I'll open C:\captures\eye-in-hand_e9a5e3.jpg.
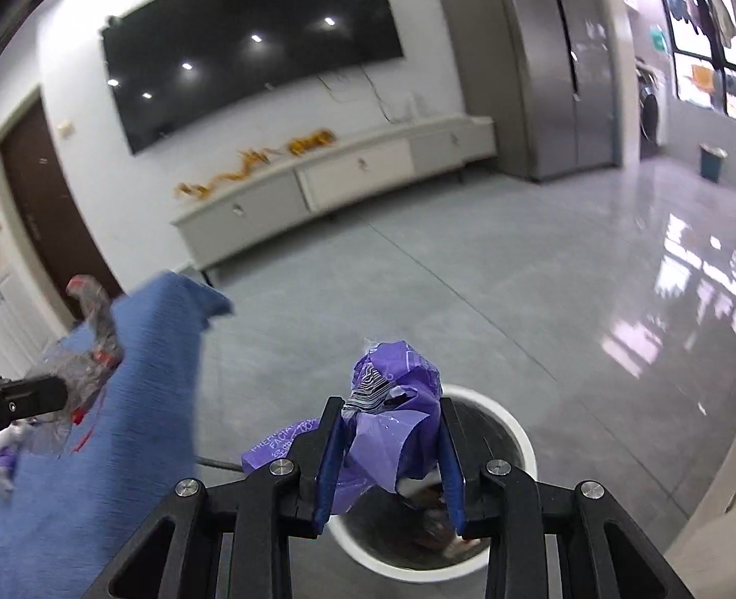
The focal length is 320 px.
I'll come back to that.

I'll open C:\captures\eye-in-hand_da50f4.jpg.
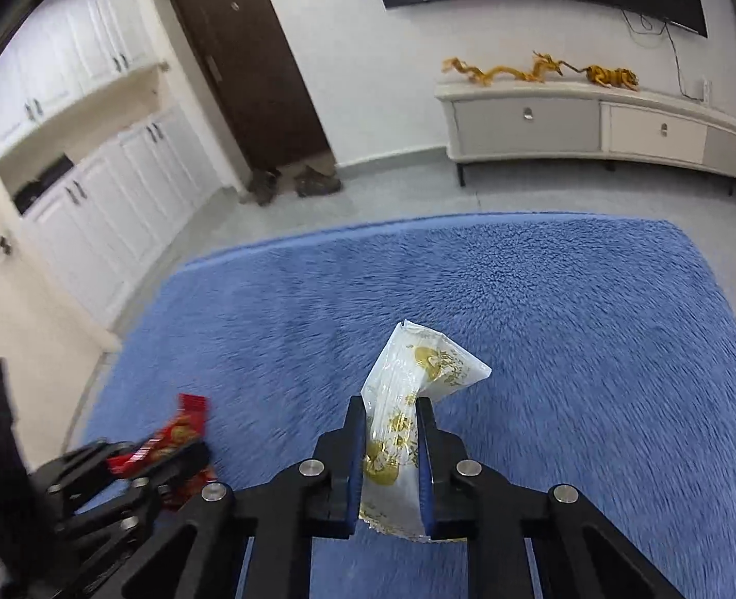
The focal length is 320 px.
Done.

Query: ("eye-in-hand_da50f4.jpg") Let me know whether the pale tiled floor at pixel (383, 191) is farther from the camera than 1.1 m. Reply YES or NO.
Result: YES
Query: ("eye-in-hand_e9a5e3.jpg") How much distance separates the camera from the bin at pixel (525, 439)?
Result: Approx. 0.30 m
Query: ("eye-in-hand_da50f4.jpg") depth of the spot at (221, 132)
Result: Approx. 2.00 m
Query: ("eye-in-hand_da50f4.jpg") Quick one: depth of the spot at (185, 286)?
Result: Approx. 0.33 m
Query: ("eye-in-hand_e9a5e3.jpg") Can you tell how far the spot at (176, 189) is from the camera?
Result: Approx. 1.30 m
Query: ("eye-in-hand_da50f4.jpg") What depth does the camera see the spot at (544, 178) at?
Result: Approx. 1.12 m
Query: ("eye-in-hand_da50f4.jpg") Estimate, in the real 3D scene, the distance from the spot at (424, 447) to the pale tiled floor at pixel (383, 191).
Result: Approx. 1.42 m
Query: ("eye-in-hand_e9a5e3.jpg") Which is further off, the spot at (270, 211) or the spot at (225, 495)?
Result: The spot at (270, 211)
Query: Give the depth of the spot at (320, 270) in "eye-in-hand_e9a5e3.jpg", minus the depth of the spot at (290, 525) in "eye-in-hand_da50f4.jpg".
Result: 1.24 m
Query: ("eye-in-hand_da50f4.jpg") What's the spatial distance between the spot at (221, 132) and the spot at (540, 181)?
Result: Approx. 2.18 m
